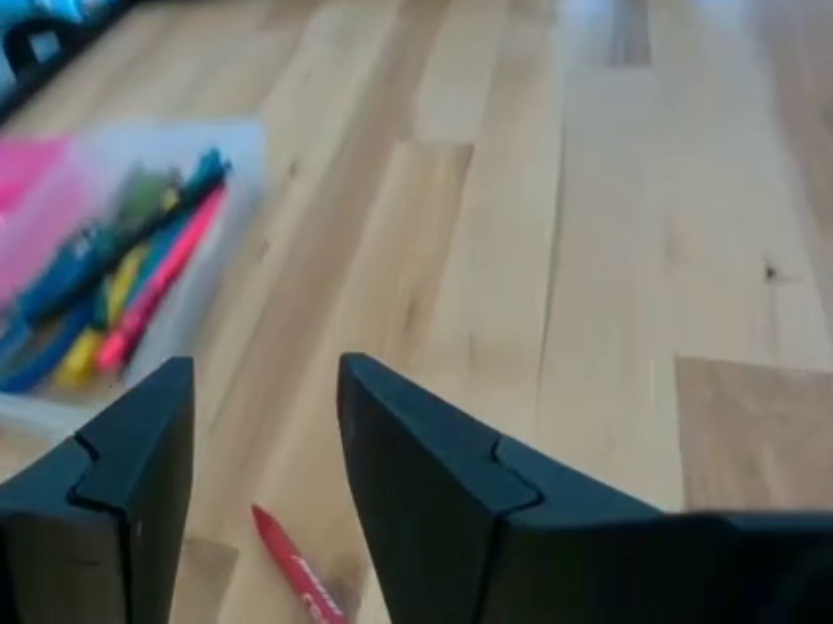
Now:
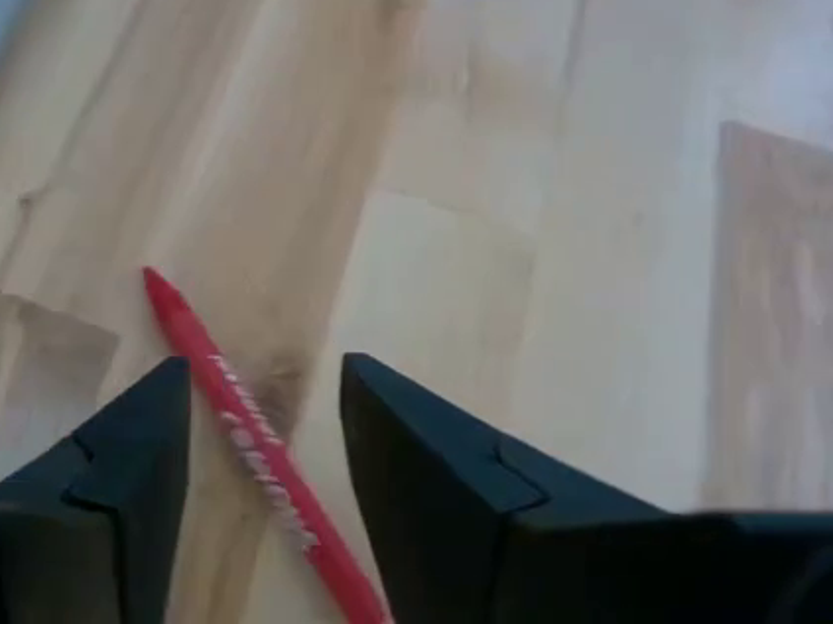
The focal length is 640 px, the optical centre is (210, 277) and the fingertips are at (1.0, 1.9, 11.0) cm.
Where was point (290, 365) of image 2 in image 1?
[350, 563]
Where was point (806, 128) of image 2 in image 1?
[743, 352]
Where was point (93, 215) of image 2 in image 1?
[223, 475]
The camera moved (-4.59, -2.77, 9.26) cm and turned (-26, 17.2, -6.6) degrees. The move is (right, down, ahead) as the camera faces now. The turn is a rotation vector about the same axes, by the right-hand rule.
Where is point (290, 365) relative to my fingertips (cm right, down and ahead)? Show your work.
Same point in image 1: (350, 563)
Lens distortion: small
Corrected for the turn = (350, 563) rotated by (26, -17.2, 6.6) degrees = (135, 254)
Shift in x = 135 - 290 = -155 px
Pixels from centre = 135 - 210 = -75 px
Depth = (focal length × move right - pixels from centre × move ahead) / shift = (640 × (-4.59) - (-75) × 9.26) / (-155) = (-2937.6 - (-694.5)) / (-155) = -2243.1 / (-155) = 14.5 cm
Right of the camera = (x - centre x) × depth / focal length = (290 - 210) × 14.5 / 640 = 1.8 cm
Down from the camera = (y - centre y) × depth / focal length = (365 - 277) × 14.5 / 640 = 2.0 cm
Offset = (right, down, depth) - fingertips = (1.8, 2.0, 14.5) - (1.0, 1.9, 11.0) = (0.8, 0.1, 3.5) cm
Between the fingers? no
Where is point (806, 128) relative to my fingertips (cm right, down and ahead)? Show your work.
Same point in image 1: (743, 352)
Lens distortion: small
Corrected for the turn = (743, 352) rotated by (26, -17.2, 6.6) degrees = (491, 108)
Shift in x = 491 - 806 = -315 px
Pixels from centre = 491 - 210 = 281 px
Depth = (focal length × move right - pixels from centre × move ahead) / shift = (640 × (-4.59) - 281 × 9.26) / (-315) = (-2937.6 - 2602.06) / (-315) = -5539.66 / (-315) = 17.6 cm
Right of the camera ≈ 16.6 cm
Down from the camera ≈ -4.1 cm
Offset = (right, down, depth) - fingertips = (16.6, -4.1, 17.6) - (1.0, 1.9, 11.0) = (15.6, -6.0, 6.6) cm
Between the fingers? no
